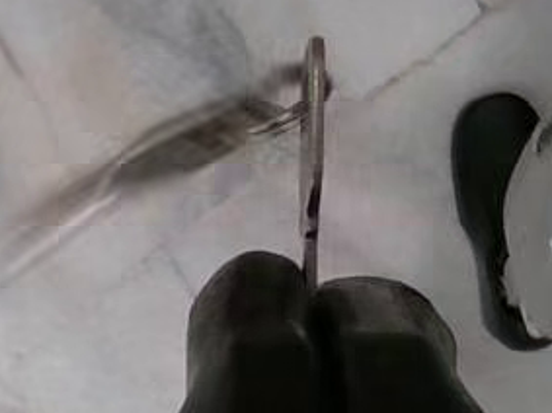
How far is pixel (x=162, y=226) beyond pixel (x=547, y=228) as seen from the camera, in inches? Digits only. 13.0
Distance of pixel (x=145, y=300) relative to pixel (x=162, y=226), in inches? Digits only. 2.5
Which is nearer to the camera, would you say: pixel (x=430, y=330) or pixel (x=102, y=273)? pixel (x=430, y=330)
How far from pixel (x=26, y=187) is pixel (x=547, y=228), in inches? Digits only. 18.1
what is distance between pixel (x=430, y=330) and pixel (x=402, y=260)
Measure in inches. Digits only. 21.9
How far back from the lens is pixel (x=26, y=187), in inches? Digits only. 25.6
